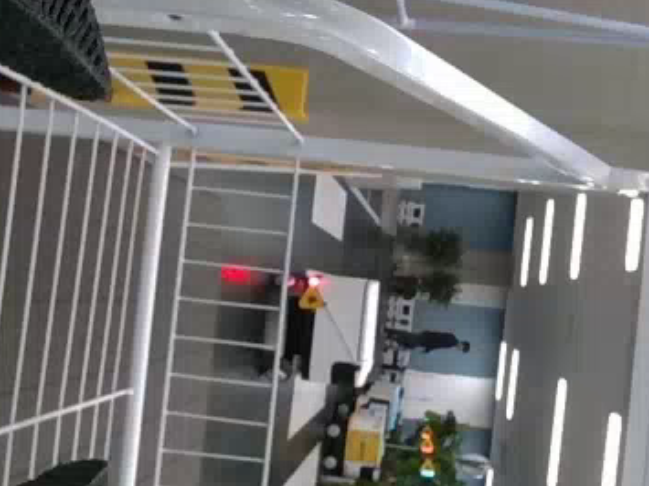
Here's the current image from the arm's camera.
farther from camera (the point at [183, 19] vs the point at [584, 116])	The point at [584, 116]
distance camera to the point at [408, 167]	50 cm
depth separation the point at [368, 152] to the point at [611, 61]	95 cm
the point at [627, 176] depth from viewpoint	48 cm
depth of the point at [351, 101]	155 cm
